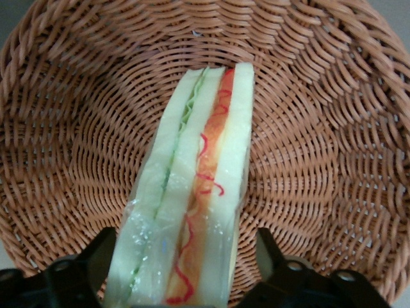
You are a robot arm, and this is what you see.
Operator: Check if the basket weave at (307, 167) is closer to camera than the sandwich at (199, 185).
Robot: nope
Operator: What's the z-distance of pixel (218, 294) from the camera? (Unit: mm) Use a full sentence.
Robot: Seen from the camera, pixel (218, 294) lies at a depth of 101mm.
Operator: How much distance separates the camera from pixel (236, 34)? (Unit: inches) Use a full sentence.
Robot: The camera sees pixel (236, 34) at a depth of 6.6in.
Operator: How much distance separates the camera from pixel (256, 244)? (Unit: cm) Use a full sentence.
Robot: Measured from the camera, pixel (256, 244) is 13.1cm away.
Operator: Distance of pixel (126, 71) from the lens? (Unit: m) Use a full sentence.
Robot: The z-distance from the camera to pixel (126, 71) is 0.187m.
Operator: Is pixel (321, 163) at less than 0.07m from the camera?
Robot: nope
